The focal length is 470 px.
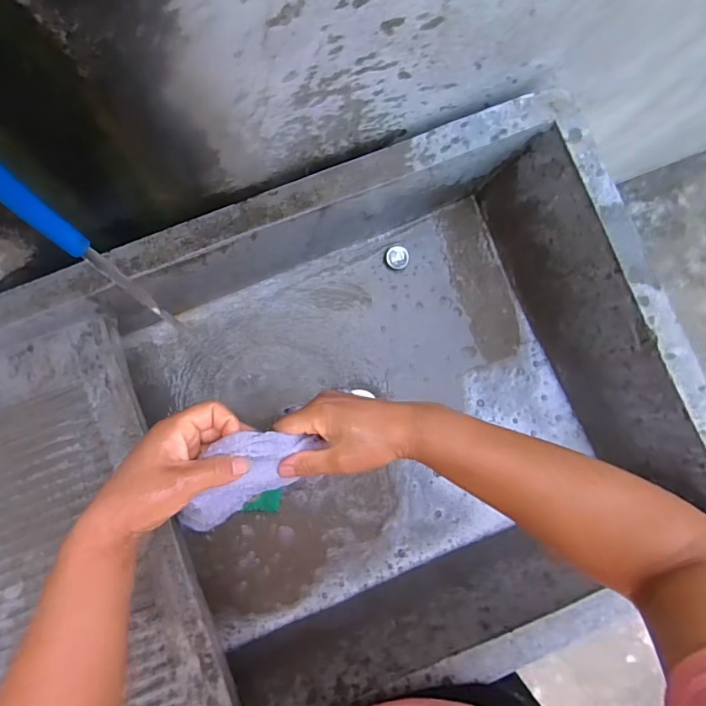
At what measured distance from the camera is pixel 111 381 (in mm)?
493

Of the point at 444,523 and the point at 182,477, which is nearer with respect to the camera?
the point at 182,477

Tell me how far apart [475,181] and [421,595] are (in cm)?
54.4

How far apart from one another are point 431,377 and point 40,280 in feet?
1.689

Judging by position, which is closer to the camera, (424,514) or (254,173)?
(254,173)

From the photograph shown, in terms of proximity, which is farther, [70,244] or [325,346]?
[325,346]

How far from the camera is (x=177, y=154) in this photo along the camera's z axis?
1.232 ft

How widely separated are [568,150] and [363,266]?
281mm

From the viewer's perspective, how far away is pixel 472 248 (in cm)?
73.4

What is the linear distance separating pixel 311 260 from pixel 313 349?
0.131 meters

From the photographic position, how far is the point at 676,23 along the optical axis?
59.3cm

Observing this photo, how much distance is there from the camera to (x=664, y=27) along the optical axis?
590 mm

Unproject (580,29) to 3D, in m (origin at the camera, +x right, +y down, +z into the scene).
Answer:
(0.218, -0.322, 0.503)

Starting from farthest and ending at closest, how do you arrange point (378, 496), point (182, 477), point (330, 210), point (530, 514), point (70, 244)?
1. point (378, 496)
2. point (330, 210)
3. point (530, 514)
4. point (182, 477)
5. point (70, 244)

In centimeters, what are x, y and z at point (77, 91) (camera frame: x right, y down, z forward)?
(-17.0, -16.0, 26.4)

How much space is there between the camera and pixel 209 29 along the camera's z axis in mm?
270

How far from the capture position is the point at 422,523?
68.4cm

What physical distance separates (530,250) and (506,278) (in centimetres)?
7.2

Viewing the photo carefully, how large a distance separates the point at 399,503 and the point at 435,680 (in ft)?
0.758

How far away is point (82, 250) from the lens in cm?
28.8

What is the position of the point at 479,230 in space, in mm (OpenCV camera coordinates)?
(179, -182, 736)

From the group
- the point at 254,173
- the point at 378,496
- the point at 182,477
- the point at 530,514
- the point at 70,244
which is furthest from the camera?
the point at 378,496

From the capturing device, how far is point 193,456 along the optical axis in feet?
1.194
